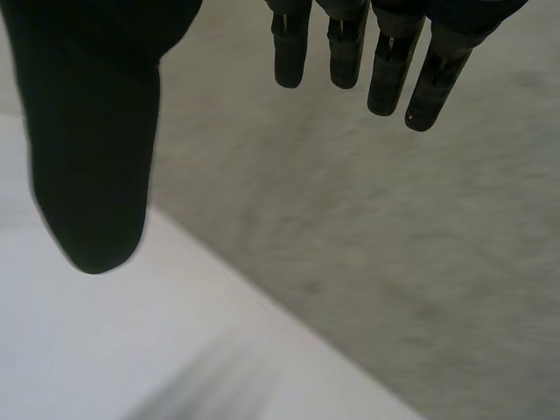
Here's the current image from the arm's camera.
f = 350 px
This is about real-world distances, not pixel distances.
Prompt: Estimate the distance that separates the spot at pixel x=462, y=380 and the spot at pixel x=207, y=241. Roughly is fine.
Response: Roughly 54 cm in a straight line.

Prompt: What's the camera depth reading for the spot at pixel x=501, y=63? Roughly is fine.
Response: Depth: 56 cm.

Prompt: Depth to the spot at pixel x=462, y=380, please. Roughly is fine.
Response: It's 59 cm away.

